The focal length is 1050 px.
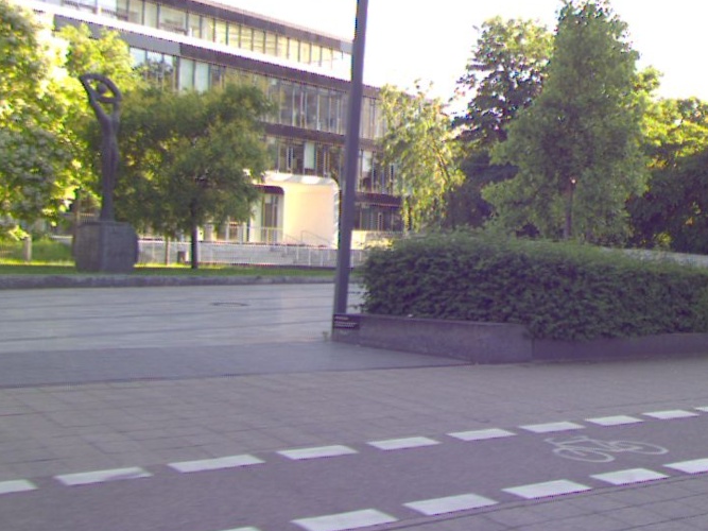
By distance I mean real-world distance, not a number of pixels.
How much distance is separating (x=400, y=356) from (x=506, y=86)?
4710 centimetres

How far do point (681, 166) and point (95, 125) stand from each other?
1305 inches

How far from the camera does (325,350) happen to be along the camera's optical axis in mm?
12120

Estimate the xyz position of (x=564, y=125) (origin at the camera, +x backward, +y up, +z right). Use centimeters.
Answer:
(-2103, 271, 427)

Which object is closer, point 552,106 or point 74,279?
point 552,106

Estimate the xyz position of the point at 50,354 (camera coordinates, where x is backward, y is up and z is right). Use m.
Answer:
(-11.16, -0.87, -3.08)

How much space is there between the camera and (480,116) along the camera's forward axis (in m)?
57.8

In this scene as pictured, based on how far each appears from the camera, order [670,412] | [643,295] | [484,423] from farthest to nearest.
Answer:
[643,295] > [670,412] > [484,423]

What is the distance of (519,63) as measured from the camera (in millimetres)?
58314

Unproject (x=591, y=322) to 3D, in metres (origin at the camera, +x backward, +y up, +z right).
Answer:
(-12.59, -0.66, 2.89)

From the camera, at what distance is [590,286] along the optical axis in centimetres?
1262

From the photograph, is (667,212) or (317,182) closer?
(667,212)

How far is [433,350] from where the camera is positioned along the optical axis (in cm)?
1241

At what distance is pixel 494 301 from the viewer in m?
12.6

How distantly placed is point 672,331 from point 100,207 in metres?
16.5

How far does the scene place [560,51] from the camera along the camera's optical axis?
20.2 m

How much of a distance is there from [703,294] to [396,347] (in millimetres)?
4447

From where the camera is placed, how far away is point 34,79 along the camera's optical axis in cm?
3157

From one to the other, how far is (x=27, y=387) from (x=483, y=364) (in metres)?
4.73

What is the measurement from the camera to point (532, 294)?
12.2 metres

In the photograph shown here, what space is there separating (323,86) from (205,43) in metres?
11.0

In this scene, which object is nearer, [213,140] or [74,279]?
[74,279]

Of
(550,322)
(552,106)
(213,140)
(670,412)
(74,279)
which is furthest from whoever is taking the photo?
(213,140)
